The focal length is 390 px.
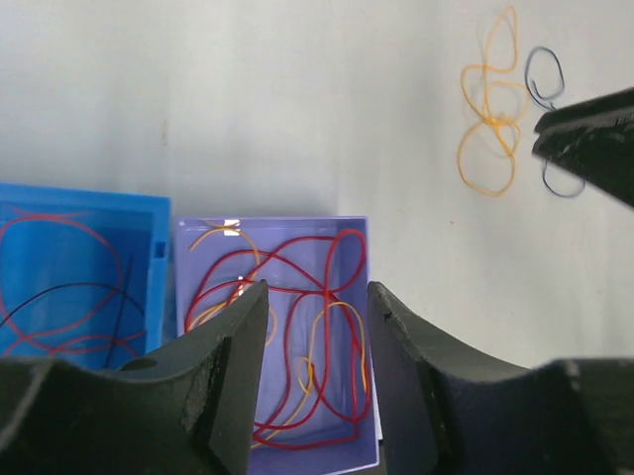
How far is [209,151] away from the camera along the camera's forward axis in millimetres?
381

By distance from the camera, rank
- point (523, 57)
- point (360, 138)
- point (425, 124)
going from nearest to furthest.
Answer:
point (360, 138) → point (425, 124) → point (523, 57)

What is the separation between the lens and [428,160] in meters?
0.465

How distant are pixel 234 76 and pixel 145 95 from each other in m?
0.089

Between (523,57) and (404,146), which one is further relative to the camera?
(523,57)

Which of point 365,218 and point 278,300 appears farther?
point 278,300

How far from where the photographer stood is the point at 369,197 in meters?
0.436

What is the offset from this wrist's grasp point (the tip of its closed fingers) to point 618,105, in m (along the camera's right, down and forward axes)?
(0.148, -0.084, 0.038)

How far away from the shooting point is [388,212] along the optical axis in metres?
0.443

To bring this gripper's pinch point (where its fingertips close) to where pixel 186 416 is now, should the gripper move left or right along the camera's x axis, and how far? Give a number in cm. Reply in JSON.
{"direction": "left", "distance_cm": 2.0}

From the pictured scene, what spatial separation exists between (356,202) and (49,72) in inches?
12.31

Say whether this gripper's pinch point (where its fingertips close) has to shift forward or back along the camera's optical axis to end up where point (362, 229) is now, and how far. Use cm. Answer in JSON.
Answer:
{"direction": "forward", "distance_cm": 20.9}

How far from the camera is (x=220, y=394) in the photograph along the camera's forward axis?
0.081 metres

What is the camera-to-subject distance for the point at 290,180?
1.335 ft

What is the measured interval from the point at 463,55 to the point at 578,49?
214 mm

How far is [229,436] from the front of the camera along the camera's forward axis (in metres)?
0.089

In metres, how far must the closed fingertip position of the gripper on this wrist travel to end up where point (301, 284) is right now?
0.254

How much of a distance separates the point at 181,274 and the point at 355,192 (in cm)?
20.1

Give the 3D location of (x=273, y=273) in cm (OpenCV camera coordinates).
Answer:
(-4.7, 3.3, 39.1)

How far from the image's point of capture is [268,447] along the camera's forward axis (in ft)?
1.231

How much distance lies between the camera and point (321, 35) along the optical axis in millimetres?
428

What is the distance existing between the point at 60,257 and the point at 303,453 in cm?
28.3

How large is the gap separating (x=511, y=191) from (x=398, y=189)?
0.170m

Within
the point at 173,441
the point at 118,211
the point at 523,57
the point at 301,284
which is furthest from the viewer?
the point at 523,57

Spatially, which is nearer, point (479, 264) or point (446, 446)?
point (446, 446)

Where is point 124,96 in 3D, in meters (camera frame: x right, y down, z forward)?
(-0.183, -0.135, 0.358)

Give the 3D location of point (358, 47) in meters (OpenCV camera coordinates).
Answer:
(0.043, -0.223, 0.442)
